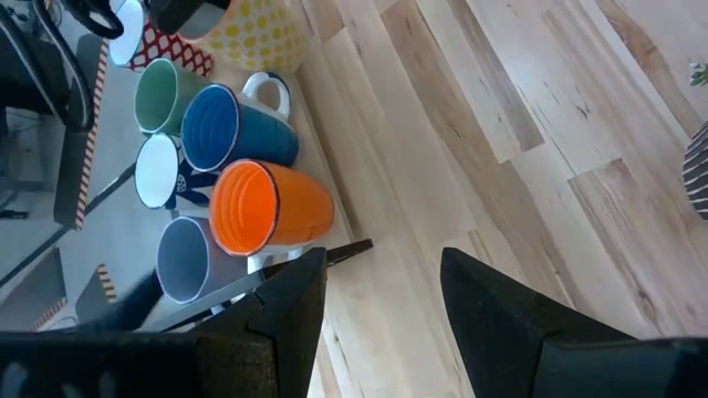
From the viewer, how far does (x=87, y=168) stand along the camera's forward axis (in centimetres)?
216.3

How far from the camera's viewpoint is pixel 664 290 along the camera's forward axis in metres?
0.275

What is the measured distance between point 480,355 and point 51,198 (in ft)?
10.256

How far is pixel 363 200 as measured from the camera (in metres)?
0.420

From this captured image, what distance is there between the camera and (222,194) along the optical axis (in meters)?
0.335

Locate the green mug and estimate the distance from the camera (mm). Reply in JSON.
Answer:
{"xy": [160, 93], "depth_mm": 425}

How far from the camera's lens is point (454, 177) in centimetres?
36.7

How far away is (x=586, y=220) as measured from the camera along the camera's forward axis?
30.4 cm

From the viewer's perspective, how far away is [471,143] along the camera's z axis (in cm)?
36.0

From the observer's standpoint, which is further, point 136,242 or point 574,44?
point 136,242

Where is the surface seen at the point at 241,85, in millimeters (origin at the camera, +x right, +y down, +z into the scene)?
(-153, -156, 478)

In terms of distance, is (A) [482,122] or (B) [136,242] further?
(B) [136,242]

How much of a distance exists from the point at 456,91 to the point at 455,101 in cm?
1.1

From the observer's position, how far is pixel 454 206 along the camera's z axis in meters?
0.365

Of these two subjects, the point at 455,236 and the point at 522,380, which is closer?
the point at 522,380

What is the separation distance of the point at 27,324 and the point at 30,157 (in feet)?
3.816

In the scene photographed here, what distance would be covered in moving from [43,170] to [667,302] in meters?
3.285

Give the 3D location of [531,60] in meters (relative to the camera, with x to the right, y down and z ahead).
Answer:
(0.166, -0.135, 0.337)
